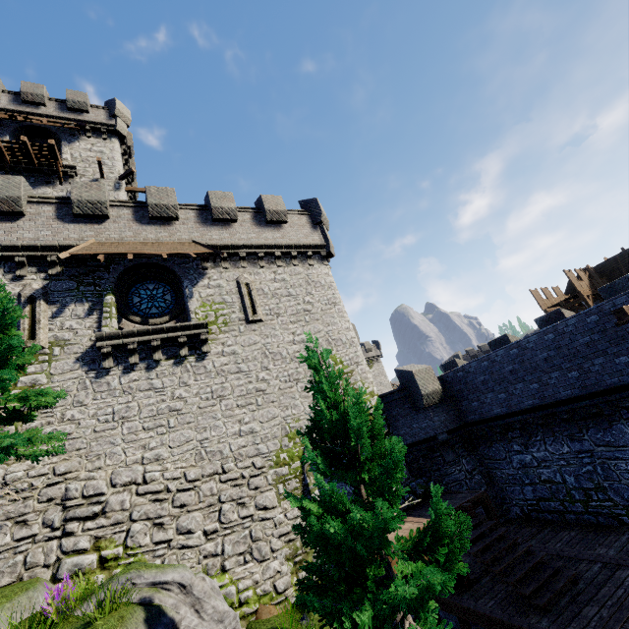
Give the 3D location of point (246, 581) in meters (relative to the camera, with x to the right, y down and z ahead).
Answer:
(-2.19, 8.55, 10.08)

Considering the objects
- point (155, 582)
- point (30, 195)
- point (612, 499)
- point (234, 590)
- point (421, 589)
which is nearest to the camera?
point (421, 589)

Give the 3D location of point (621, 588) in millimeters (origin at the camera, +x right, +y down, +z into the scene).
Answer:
(8011, 7139, 8203)

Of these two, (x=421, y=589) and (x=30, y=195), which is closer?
(x=421, y=589)

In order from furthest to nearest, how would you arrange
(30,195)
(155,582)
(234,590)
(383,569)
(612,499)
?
1. (30,195)
2. (612,499)
3. (234,590)
4. (155,582)
5. (383,569)

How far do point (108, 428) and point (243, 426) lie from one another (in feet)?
15.7

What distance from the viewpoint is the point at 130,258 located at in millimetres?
13086

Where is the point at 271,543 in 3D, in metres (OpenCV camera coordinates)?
(-1.50, 8.00, 11.02)

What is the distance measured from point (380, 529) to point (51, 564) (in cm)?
985

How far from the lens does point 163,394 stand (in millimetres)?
12438

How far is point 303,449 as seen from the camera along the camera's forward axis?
530 inches

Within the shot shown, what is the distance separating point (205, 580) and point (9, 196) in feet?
52.2

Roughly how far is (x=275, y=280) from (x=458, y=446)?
12.6m

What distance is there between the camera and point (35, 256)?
42.0 feet

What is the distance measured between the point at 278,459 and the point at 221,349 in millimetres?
5304

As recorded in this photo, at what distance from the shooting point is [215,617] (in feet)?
23.1

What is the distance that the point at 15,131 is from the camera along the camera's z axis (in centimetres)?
2170

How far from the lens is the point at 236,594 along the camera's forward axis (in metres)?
9.80

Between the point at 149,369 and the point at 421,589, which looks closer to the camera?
the point at 421,589

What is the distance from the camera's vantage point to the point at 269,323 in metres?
15.7

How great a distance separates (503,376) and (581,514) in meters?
5.57

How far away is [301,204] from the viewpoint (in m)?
20.4

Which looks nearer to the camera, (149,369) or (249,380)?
(149,369)
